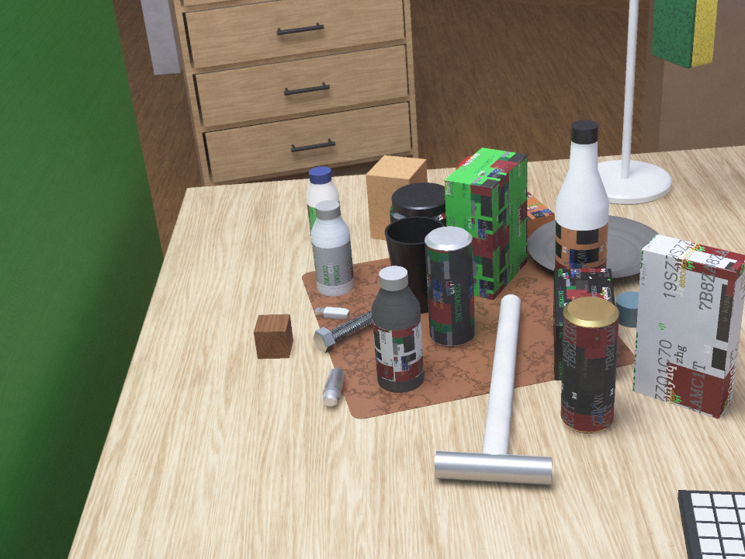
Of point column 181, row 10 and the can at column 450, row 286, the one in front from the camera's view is the can at column 450, row 286.
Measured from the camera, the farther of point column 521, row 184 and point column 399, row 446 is point column 521, row 184.
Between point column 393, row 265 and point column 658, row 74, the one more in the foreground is point column 393, row 265.
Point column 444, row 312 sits 1.17m from the camera.
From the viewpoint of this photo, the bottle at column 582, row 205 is 1.16m away.
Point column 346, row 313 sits 1.26m from the camera.
